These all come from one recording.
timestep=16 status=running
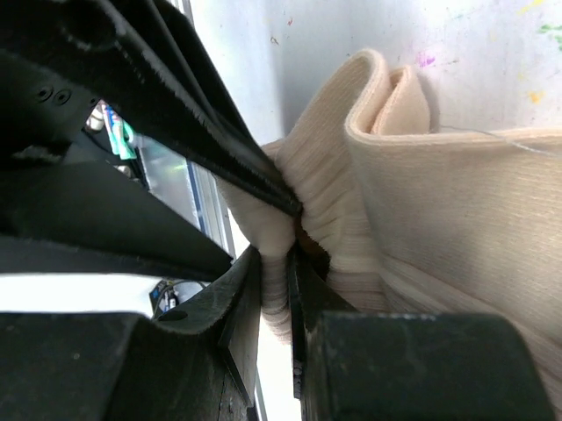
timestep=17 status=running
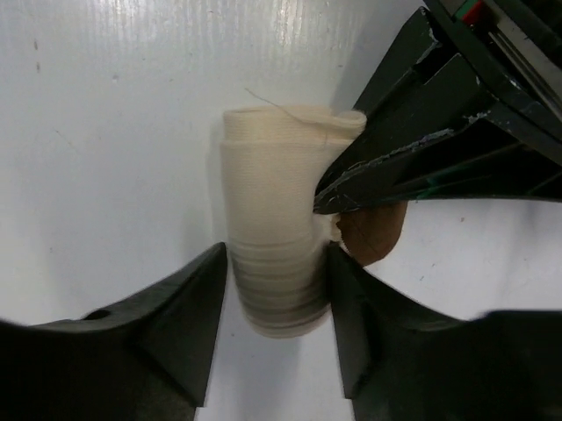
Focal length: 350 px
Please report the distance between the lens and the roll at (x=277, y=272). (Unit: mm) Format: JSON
{"value_mm": 135}
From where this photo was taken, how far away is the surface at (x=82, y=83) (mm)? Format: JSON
{"value_mm": 135}
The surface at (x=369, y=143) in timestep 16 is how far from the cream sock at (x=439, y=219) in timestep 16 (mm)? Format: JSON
{"value_mm": 23}
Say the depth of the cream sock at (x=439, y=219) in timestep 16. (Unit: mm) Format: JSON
{"value_mm": 73}
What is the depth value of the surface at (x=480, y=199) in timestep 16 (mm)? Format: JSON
{"value_mm": 67}
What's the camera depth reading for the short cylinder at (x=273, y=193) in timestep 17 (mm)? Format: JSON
{"value_mm": 125}
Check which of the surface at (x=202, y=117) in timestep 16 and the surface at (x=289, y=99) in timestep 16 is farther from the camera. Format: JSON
{"value": "surface at (x=289, y=99) in timestep 16"}
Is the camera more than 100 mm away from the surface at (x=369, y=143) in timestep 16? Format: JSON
{"value": false}
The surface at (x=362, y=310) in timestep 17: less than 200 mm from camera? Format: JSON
{"value": true}
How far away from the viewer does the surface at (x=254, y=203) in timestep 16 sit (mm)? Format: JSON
{"value_mm": 125}
